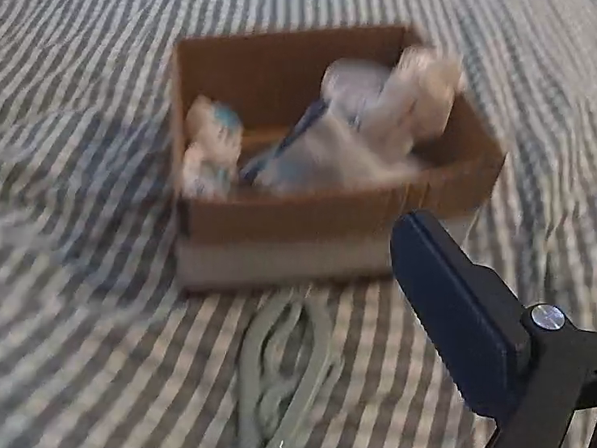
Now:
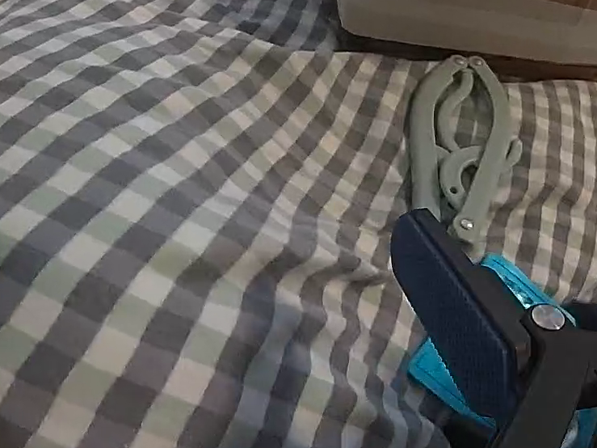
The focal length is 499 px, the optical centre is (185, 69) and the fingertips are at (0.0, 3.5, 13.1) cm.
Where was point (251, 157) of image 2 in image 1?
[96, 425]
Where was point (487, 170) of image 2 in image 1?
[300, 401]
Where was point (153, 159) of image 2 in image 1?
out of view
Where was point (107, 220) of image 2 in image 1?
out of view
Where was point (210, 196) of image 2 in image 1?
out of view
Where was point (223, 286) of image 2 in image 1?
out of view
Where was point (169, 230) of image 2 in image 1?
out of view
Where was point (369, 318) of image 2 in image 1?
out of view
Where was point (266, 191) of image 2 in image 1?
out of view
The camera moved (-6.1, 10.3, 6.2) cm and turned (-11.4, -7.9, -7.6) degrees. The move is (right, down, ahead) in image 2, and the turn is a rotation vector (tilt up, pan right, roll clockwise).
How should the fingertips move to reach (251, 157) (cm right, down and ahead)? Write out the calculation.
Same point in image 1: (96, 425)
Lens distortion: too large to triangulate
Estimated depth ≈ 18.7 cm
Right of the camera = (x - centre x) * depth / focal length = (251 - 185) * 18.7 / 499 = 2.5 cm
Down from the camera = (y - centre y) * depth / focal length = (157 - 69) * 18.7 / 499 = 3.3 cm
Offset = (right, down, depth) - fingertips = (2.5, 3.3, 18.7) - (0.0, 3.5, 13.1) = (2.5, -0.2, 5.6) cm
Between the fingers? no
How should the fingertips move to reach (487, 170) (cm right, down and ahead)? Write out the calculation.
Same point in image 1: (300, 401)
Lens distortion: too large to triangulate
Estimated depth ≈ 19.7 cm
Right of the camera ≈ 14.0 cm
Down from the camera ≈ 4.7 cm
Offset = (right, down, depth) - fingertips = (14.0, 4.7, 19.7) - (0.0, 3.5, 13.1) = (14.0, 1.2, 6.6) cm
Between the fingers? no
